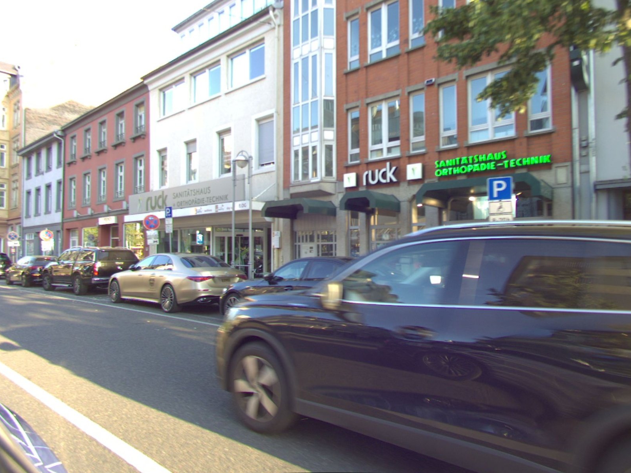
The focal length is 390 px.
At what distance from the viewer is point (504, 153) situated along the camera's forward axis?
29.7 ft

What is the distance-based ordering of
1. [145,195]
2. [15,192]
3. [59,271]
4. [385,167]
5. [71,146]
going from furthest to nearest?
1. [15,192]
2. [71,146]
3. [145,195]
4. [59,271]
5. [385,167]

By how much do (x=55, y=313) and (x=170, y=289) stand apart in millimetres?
2778

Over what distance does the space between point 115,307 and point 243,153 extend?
714 centimetres

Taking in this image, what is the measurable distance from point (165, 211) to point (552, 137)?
42.5 feet

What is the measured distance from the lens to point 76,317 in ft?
30.2

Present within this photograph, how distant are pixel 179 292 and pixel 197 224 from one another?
7374 millimetres

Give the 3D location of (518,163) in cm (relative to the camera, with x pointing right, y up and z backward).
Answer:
(466, 163, -880)

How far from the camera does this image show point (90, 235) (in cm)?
2620

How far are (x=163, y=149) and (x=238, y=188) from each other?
792 centimetres

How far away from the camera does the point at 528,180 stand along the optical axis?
7.37m

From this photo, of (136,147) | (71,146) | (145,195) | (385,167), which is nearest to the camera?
(385,167)

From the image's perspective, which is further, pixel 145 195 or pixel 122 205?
pixel 122 205

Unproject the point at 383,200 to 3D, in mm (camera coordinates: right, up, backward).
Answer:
(1746, 889, -10019)

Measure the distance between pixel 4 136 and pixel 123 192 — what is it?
2376cm

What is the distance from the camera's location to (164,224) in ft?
48.9

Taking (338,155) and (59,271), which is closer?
(338,155)

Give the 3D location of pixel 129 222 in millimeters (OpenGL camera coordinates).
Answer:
(-8626, 642, -18714)

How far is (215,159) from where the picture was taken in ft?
54.7

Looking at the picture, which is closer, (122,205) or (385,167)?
(385,167)

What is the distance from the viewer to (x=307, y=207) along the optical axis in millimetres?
11209

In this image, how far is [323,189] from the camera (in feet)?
40.0

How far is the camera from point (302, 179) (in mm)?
12757
